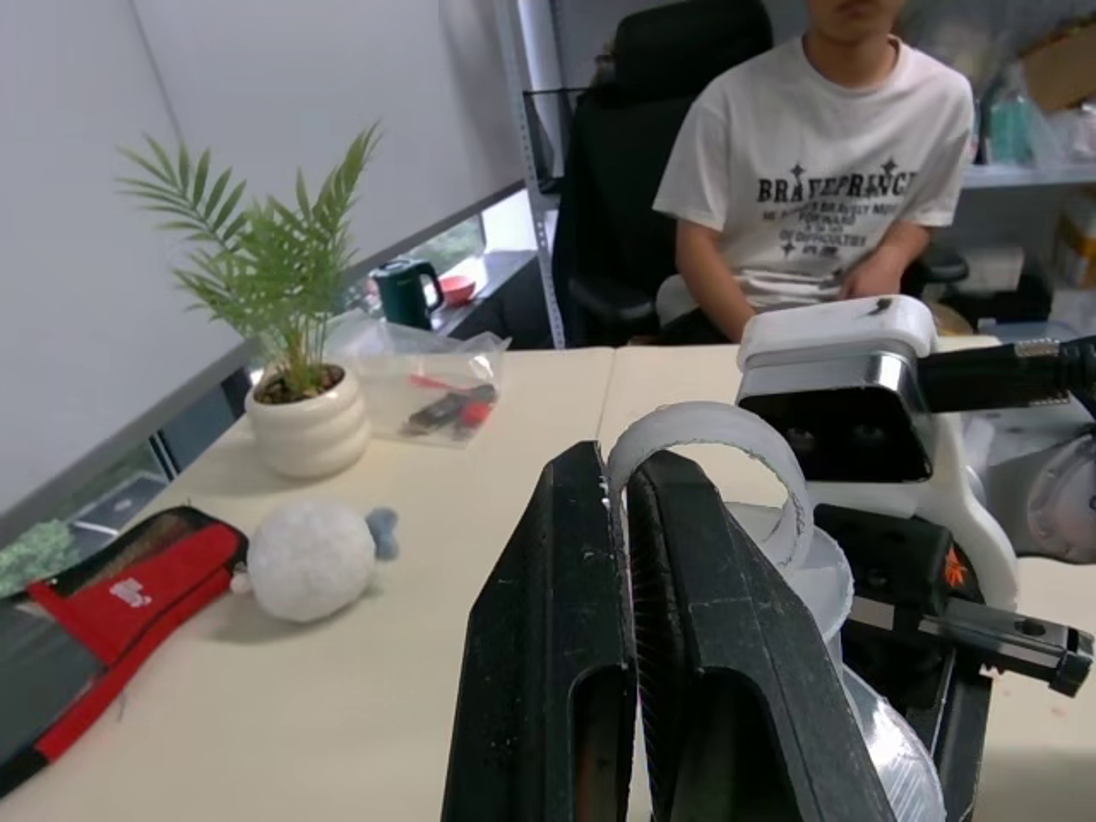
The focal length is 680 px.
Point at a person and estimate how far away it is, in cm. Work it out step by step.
Pixel: (822, 154)
Edges: (665, 171), (964, 171)
Apparent size = 964 − 665 = 299 px
Real size ≈ 47.8 cm
Depth = focal length × real size / apparent size = 680 × 47.8 / 299 = 108.7 cm
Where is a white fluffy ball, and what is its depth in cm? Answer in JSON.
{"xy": [312, 559], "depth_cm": 40.3}
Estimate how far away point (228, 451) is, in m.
0.610
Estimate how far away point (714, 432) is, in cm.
9.2
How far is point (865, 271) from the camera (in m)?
1.033
